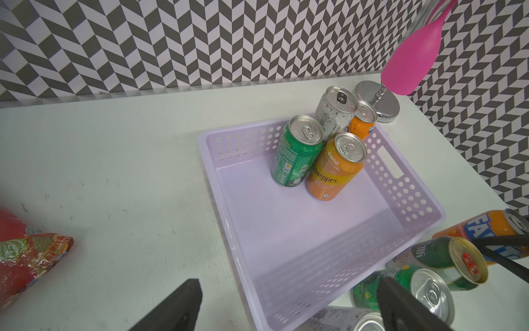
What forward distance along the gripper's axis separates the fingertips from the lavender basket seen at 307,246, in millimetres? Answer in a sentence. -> For the fingertips to be even with the lavender basket seen at 307,246, the arm must advance 169 mm.
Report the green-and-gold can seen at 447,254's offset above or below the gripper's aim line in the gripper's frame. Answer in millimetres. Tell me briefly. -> Shift 104 mm down.
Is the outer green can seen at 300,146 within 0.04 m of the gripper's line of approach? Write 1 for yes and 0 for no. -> 1
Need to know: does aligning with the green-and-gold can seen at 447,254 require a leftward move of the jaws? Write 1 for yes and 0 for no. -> 0
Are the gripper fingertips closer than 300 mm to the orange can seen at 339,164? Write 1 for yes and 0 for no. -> 1
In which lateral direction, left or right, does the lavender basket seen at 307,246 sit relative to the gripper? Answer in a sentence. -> Horizontally, the lavender basket seen at 307,246 is offset from the gripper to the right.
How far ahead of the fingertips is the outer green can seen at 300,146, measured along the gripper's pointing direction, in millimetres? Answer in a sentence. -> The remaining forward travel before the fingers are even with the outer green can seen at 300,146 is 196 mm.
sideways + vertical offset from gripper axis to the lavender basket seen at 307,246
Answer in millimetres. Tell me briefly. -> Go 45 mm right and 150 mm down.
